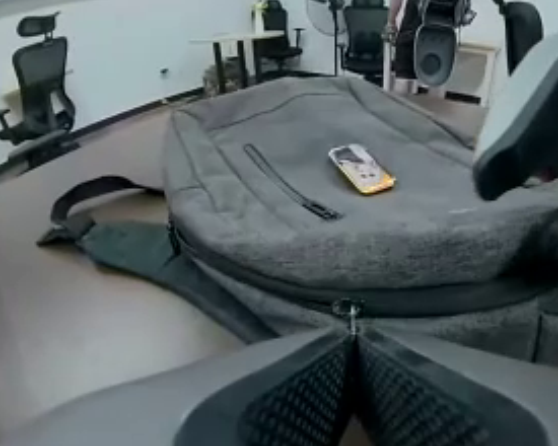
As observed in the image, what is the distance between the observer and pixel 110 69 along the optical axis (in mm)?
2750

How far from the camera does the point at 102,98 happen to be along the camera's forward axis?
2.825 meters

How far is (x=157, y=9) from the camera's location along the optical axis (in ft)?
9.047

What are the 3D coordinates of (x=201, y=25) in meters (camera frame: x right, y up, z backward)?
(-0.992, 2.266, -3.188)

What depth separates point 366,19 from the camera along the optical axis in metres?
2.604

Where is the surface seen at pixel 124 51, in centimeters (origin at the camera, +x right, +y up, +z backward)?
(-163.3, 166.4, -276.3)

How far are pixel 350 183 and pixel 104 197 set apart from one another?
0.315m

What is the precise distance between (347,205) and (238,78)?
3.472 metres

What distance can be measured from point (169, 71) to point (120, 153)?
328.9 cm

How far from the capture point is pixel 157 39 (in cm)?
292.8

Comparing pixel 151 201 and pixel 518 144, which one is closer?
pixel 518 144

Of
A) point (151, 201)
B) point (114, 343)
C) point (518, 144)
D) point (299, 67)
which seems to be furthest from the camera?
point (299, 67)

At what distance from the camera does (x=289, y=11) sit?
3497 millimetres

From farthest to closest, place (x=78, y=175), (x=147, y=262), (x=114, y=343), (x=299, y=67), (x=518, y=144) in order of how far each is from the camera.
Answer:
(x=299, y=67) > (x=78, y=175) > (x=147, y=262) > (x=114, y=343) > (x=518, y=144)

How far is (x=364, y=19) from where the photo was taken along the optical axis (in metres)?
2.617

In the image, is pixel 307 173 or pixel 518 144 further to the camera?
pixel 307 173

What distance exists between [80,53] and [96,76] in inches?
10.52

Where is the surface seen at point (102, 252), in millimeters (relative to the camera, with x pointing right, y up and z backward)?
(-169, -30, -287)

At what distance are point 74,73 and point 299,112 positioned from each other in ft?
10.396

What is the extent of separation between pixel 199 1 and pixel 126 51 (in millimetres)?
1042

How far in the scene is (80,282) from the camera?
26.8 centimetres

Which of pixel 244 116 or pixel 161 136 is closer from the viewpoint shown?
pixel 244 116

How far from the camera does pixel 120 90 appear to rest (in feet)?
9.607
